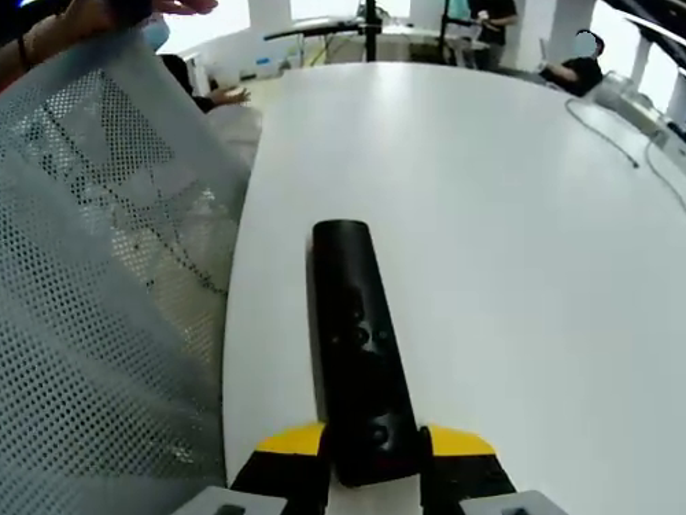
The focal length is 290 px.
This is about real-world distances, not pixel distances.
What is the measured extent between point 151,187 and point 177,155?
36 millimetres

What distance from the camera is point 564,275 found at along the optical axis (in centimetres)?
16.5

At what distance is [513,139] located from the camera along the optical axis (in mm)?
308

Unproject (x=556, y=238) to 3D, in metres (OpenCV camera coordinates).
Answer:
(0.172, -0.020, 0.189)

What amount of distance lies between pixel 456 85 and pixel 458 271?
48.9 centimetres

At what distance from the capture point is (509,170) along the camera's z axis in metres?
0.25

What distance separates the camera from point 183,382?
0.461 feet

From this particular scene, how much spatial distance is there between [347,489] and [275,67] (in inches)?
161.27

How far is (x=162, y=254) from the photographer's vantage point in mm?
178

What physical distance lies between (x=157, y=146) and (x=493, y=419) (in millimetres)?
291

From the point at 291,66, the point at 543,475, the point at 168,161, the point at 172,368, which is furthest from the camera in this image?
the point at 291,66

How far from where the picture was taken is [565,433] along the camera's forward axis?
0.10 metres

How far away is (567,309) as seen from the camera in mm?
147

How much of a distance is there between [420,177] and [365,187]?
5.1 cm

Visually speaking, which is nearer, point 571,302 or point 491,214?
point 571,302

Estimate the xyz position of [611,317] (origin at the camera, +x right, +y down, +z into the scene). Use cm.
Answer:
(18.9, 3.8, 13.7)

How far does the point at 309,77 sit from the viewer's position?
517 millimetres

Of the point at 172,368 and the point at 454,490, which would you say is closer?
the point at 454,490

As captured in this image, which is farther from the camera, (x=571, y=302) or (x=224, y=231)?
(x=224, y=231)

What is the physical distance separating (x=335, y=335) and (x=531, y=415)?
11.0 cm

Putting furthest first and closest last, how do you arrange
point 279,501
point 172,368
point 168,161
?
1. point 168,161
2. point 172,368
3. point 279,501

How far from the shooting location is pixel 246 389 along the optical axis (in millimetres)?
131

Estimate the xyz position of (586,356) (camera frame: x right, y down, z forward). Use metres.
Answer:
(0.149, 0.058, 0.124)
